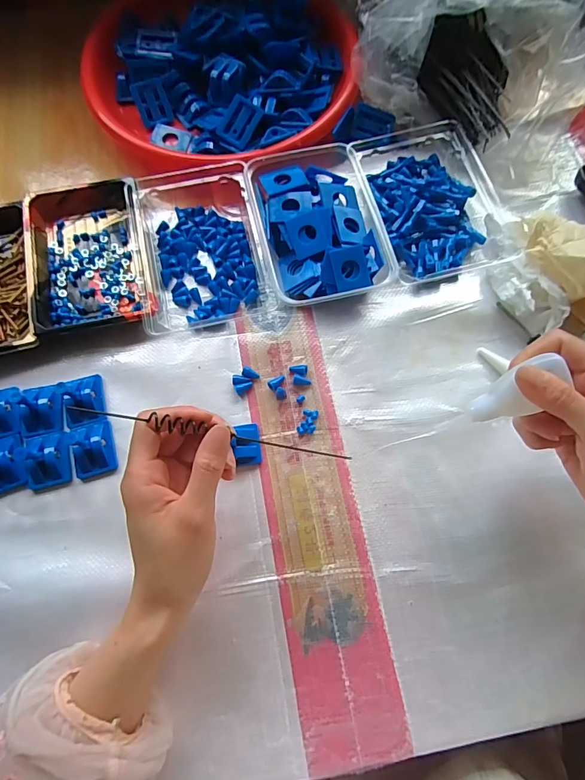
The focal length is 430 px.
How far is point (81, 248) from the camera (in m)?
0.40
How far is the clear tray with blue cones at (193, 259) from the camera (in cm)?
41.4
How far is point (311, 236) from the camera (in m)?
0.39
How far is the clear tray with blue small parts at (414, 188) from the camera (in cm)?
42.5
